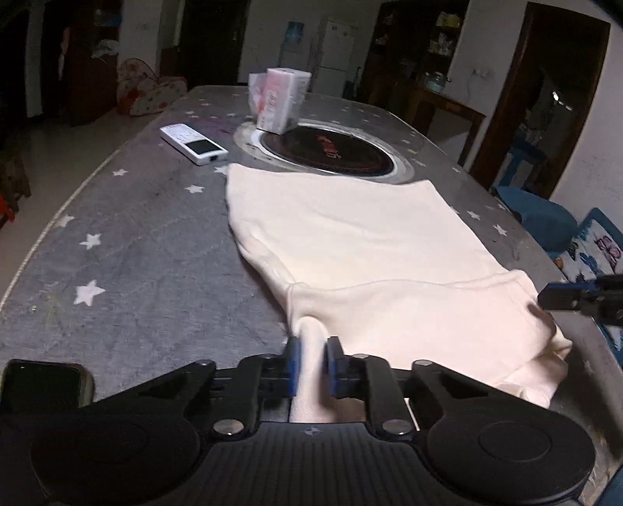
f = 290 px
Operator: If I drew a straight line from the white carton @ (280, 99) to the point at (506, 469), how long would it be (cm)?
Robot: 53 cm
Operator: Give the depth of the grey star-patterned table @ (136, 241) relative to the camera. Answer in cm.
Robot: 21 cm
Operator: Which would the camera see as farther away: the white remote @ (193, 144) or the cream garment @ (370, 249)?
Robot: The white remote
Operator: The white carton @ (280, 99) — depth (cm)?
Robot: 43 cm
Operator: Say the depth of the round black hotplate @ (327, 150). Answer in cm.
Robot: 45 cm
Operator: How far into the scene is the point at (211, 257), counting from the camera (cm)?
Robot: 22 cm
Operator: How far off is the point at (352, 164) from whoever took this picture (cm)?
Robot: 43 cm
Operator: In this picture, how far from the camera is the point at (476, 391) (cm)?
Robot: 7 cm
